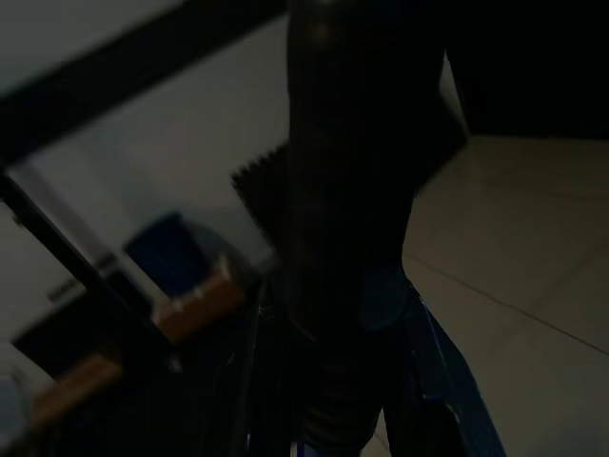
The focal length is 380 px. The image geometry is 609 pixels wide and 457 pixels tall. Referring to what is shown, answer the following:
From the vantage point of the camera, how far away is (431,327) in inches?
2.80

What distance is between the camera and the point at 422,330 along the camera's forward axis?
0.07 metres

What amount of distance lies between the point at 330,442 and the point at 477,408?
1.46 inches

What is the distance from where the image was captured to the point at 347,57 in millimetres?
56

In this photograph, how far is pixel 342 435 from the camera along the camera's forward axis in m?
0.08

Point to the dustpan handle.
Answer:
[348,220]

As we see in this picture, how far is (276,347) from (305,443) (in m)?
0.03

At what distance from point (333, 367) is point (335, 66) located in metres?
0.05

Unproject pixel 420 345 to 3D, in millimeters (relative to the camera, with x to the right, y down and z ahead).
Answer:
(21, 20, 68)

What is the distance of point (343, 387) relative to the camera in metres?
0.07

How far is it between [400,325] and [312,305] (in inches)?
0.64

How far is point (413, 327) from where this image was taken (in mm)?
70

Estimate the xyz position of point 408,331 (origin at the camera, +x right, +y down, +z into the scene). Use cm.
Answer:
(1.9, 1.8, 6.9)

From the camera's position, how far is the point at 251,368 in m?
0.07

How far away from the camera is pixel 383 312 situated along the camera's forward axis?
68 millimetres
